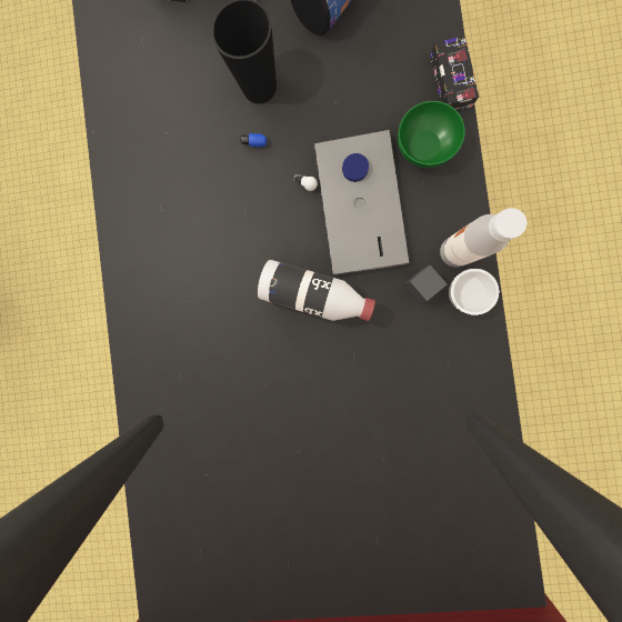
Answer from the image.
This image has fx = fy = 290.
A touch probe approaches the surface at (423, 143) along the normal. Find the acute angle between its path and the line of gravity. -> ~0 degrees
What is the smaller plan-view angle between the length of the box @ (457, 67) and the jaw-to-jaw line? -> ~79 degrees
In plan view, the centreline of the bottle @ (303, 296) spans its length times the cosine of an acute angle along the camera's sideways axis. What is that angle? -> ~17 degrees
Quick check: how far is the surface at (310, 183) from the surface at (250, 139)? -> ~114 mm
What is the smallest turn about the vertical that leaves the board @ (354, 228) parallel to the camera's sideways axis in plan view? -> ~82 degrees
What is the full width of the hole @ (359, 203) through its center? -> ~17 mm
